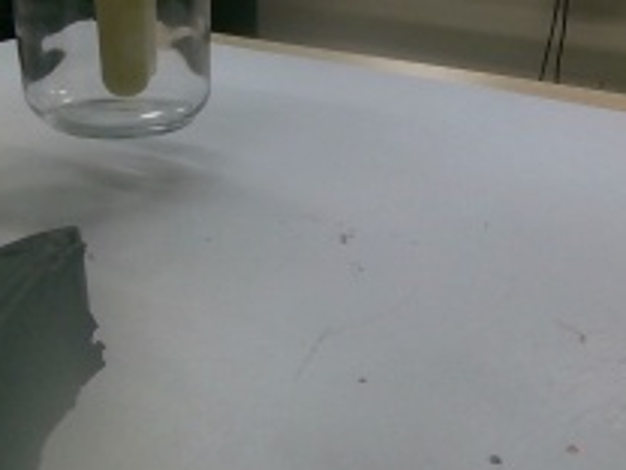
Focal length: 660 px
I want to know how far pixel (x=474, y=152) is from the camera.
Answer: Somewhere near 0.355 metres.
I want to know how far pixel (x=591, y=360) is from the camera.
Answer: Somewhere near 0.211 metres.
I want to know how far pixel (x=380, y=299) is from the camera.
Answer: Somewhere near 0.243 metres.
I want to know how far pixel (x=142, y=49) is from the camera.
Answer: Somewhere near 0.274 metres.
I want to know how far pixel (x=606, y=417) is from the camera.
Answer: Somewhere near 0.190 metres.
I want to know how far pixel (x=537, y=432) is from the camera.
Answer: Somewhere near 0.187 metres.
